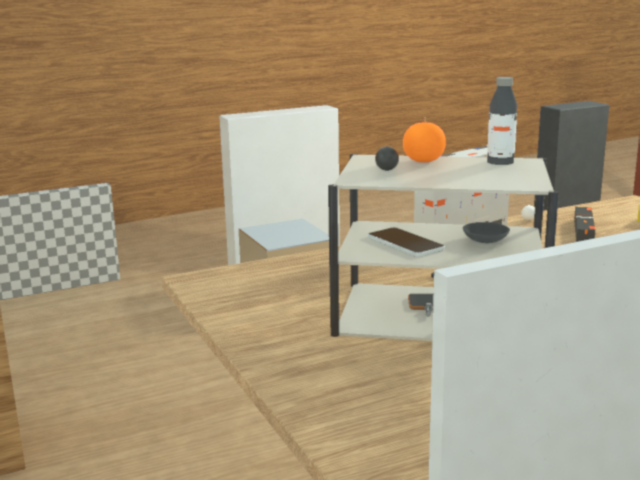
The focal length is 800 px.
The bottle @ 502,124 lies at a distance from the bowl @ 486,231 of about 0.2 m.
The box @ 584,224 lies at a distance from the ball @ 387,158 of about 0.7 m.
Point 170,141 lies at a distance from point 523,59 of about 2.9 m.
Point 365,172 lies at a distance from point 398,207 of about 3.6 m.
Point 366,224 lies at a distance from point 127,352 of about 1.8 m.
